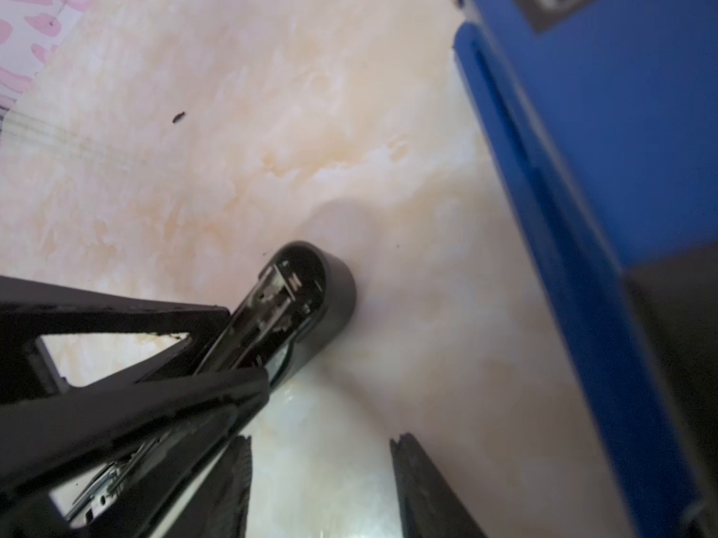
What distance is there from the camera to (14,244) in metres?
0.334

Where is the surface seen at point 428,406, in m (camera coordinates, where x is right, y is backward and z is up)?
(0.021, -0.102, -0.040)

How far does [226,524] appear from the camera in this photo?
6.8cm

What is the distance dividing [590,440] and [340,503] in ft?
0.255

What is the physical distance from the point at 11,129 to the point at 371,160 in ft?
1.915

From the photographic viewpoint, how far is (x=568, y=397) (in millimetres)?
87

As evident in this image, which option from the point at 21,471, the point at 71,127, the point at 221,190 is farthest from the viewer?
the point at 71,127

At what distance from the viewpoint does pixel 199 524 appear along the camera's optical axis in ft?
0.193

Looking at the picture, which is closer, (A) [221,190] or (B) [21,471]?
(B) [21,471]

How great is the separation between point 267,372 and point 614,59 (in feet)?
0.342

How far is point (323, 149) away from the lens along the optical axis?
13.2cm

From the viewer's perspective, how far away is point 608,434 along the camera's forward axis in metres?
0.079

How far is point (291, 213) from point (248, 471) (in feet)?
0.297

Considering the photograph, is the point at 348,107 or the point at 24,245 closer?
the point at 348,107

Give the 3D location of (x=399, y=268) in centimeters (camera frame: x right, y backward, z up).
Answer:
(1.3, -11.1, 0.0)

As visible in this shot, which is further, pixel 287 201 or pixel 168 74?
pixel 168 74

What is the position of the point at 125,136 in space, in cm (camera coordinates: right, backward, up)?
(-17.5, -22.0, 9.3)

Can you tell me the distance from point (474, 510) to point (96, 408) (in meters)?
0.101

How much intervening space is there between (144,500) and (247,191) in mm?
118

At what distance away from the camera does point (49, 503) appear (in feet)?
0.223

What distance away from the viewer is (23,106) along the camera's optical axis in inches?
14.88

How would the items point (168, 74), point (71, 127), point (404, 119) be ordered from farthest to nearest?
point (71, 127) → point (168, 74) → point (404, 119)

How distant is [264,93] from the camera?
15.2 cm
